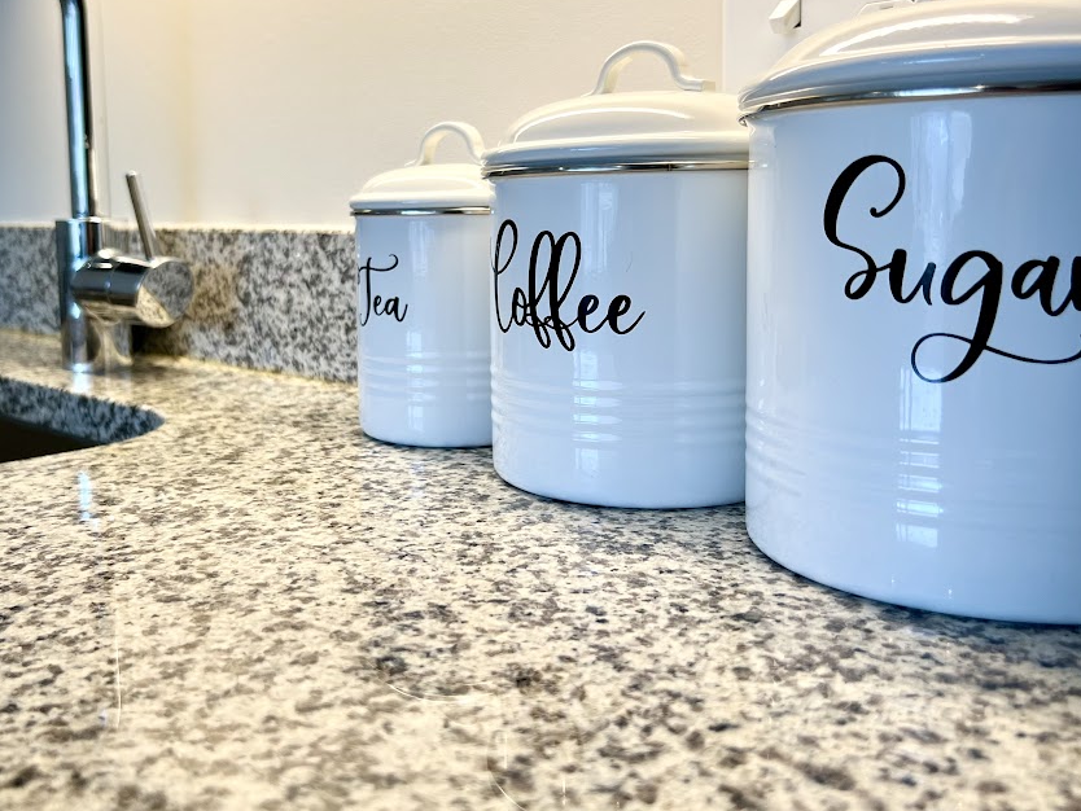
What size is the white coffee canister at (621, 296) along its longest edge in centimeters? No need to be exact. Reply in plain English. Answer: Along its longest axis, the white coffee canister at (621, 296) measures 17cm.
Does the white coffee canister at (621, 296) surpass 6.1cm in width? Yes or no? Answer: Yes.
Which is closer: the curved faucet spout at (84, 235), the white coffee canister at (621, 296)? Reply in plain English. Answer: In the comparison between the curved faucet spout at (84, 235) and the white coffee canister at (621, 296), the closer to the camera is the white coffee canister.
